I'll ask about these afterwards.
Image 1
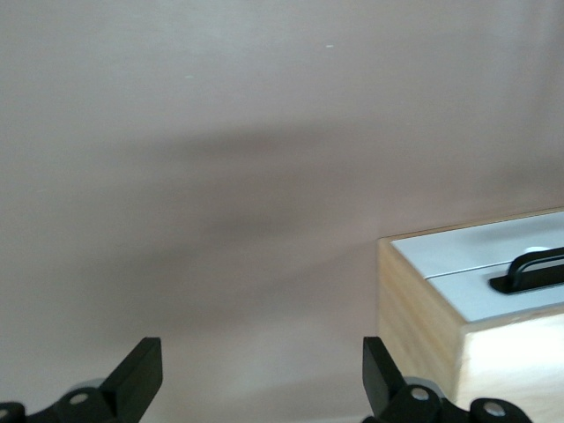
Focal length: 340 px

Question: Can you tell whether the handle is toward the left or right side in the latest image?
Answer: Right

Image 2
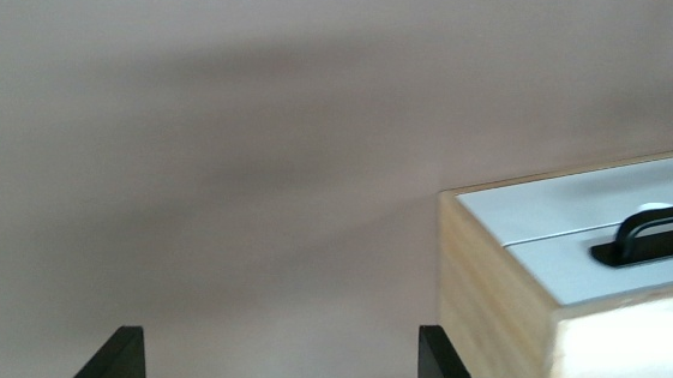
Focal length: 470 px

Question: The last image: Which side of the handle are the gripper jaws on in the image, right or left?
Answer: Left

